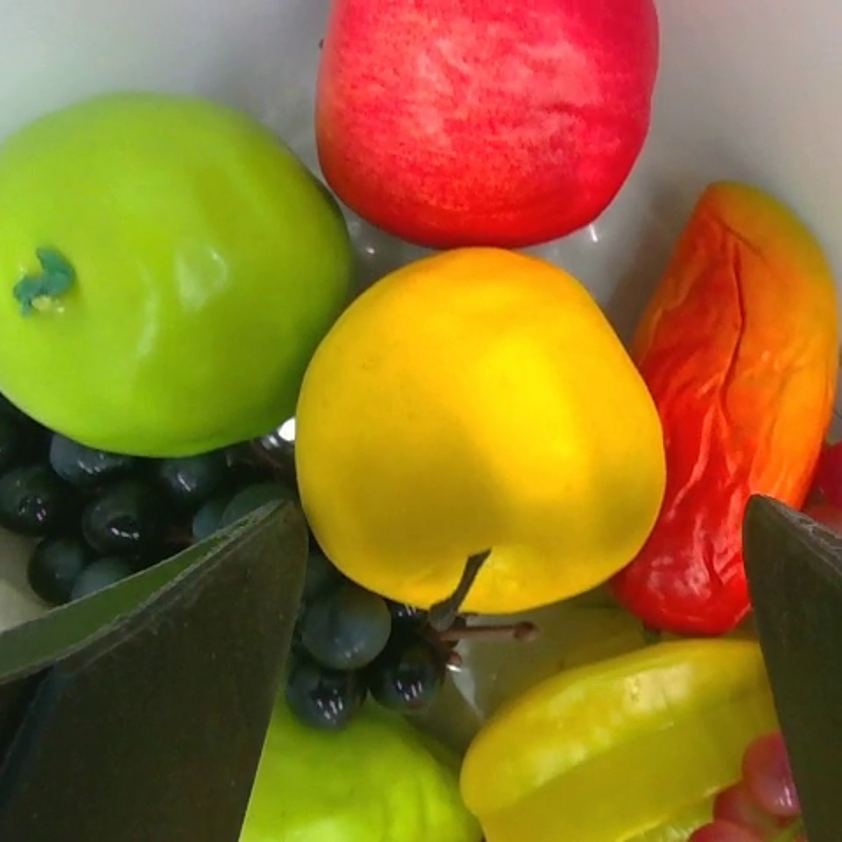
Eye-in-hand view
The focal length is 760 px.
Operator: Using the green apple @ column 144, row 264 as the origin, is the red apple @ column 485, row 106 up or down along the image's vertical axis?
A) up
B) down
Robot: A
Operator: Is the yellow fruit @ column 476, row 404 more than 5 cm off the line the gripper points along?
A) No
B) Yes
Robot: A
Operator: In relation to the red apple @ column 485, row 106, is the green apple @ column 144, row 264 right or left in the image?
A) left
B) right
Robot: A
